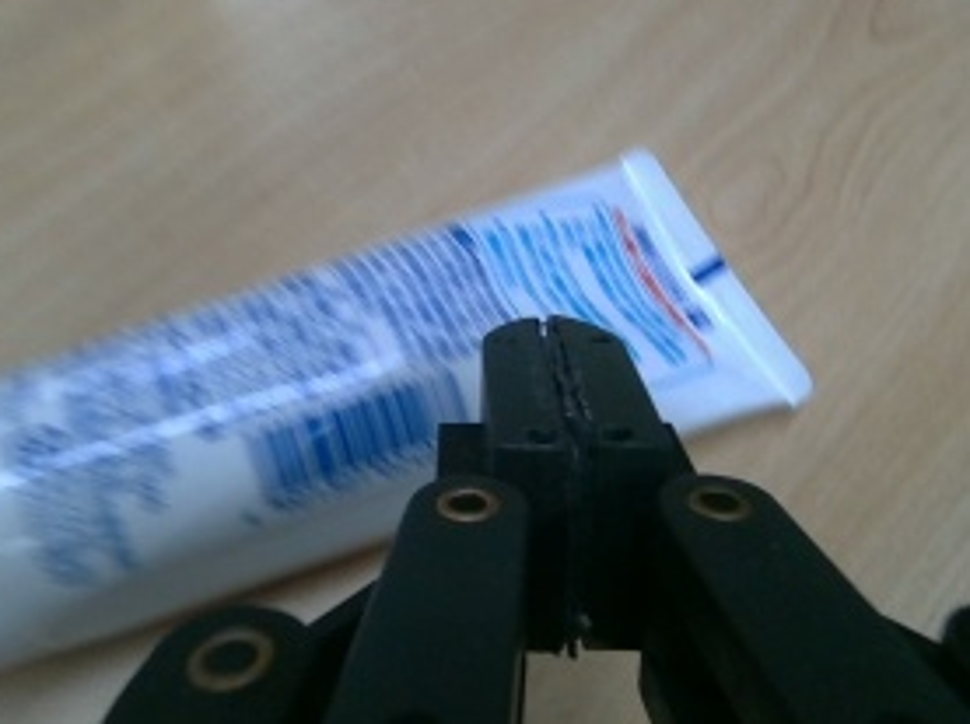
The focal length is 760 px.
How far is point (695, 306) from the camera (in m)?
0.152
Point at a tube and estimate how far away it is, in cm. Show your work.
Position in the image: (285, 417)
Endpoints: (206, 306), (294, 568)
Size in pixels = sqrt((294 - 206)**2 + (568 - 306)**2) = 276 px
Actual size ~ 4.4 cm
Depth = focal length * actual size / size in pixels = 760 * 4.4 / 276 = 12.1 cm
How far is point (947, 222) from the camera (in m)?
0.168
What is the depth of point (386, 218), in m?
0.162
